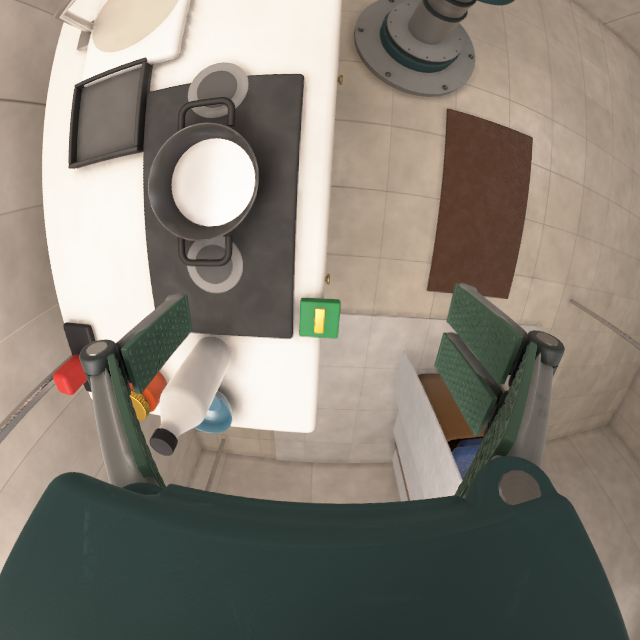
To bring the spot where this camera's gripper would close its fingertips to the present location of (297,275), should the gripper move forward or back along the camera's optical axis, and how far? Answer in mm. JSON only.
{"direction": "forward", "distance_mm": 248}

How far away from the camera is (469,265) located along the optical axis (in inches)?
49.71

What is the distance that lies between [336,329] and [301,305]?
0.214 ft

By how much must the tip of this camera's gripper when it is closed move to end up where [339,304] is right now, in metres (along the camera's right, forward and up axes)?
(0.030, 0.248, 0.023)

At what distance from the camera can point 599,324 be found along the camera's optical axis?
1.405m

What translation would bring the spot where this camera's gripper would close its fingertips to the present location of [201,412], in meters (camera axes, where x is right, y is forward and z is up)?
(-0.153, 0.167, -0.120)

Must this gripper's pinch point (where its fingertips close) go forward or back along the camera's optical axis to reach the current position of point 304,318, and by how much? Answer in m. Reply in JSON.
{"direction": "forward", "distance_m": 0.258}

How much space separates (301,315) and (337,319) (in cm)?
5.4

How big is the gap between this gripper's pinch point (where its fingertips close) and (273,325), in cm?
27.9

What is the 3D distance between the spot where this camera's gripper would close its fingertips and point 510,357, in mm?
110

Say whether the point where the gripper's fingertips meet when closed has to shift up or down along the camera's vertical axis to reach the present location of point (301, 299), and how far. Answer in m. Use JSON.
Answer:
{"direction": "up", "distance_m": 0.030}

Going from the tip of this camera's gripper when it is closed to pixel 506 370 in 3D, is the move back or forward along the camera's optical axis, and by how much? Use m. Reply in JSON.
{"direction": "back", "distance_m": 0.065}

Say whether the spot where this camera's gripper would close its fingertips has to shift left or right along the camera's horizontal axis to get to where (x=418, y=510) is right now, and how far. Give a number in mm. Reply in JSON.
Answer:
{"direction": "right", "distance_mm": 19}

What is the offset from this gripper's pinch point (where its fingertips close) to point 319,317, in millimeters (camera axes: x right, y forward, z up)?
(1, 254, 4)

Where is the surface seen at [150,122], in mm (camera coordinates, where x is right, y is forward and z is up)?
(-250, 308, 291)

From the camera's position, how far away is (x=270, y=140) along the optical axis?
0.331 m

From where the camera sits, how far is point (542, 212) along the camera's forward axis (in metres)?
1.135

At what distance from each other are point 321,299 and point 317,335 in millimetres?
56

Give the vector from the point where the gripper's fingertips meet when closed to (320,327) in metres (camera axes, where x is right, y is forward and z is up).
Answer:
(0.002, 0.260, -0.011)

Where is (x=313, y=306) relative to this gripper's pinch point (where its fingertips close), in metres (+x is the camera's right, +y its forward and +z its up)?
(-0.008, 0.250, 0.020)
